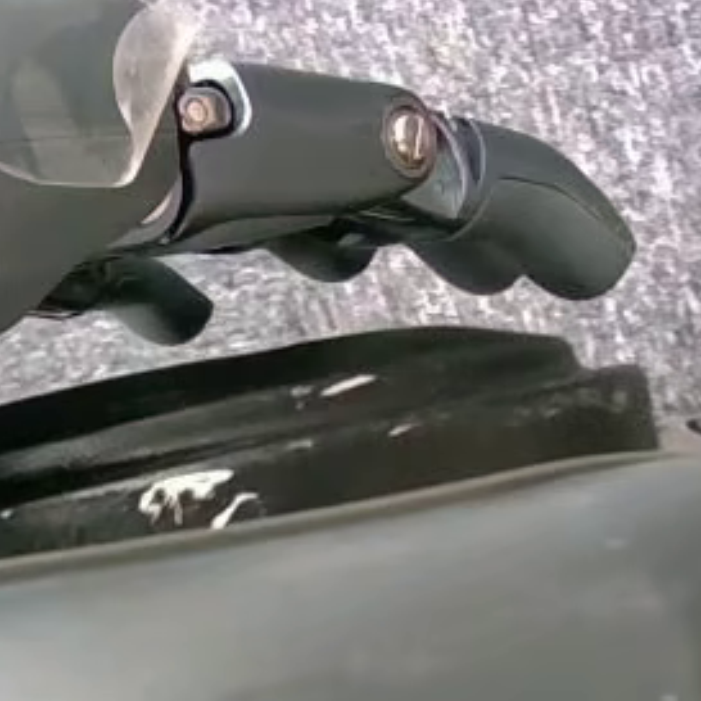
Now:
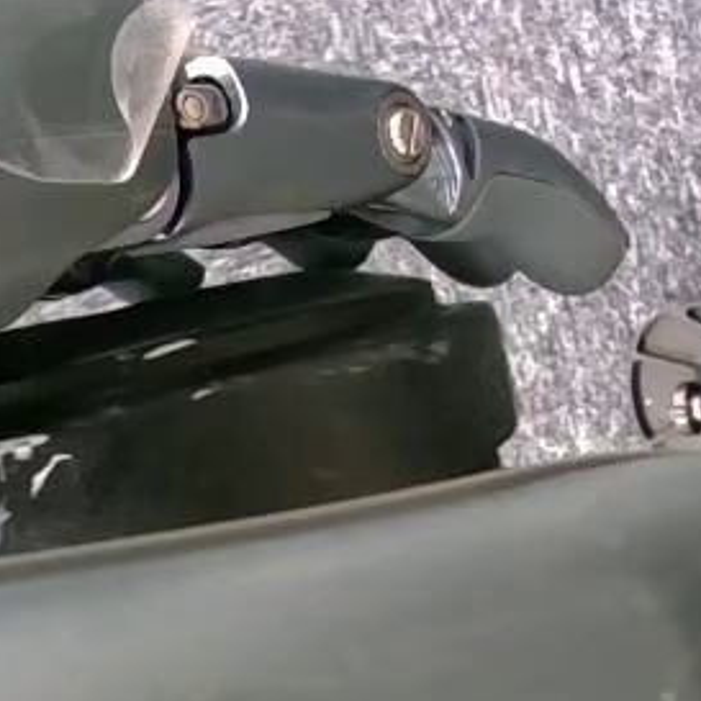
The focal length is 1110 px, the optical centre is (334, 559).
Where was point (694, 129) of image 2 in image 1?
[690, 247]
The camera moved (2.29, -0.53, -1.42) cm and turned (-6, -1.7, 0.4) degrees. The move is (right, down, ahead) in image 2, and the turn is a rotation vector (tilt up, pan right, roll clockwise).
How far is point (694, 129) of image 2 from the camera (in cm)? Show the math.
In image 1: (690, 247)
Lens distortion: small
Corrected for the turn = (690, 247) rotated by (6, 1.7, -0.4) degrees = (738, 111)
Shift in x = 738 - 694 = 44 px
Pixels from centre = 738 - 334 = 404 px
Depth = (focal length × move right - pixels from centre × move ahead) / shift = (1110 × 2.29 - 404 × (-1.42)) / 44 = (2541.9 - (-573.68)) / 44 = 3115.58 / 44 = 70.8 cm
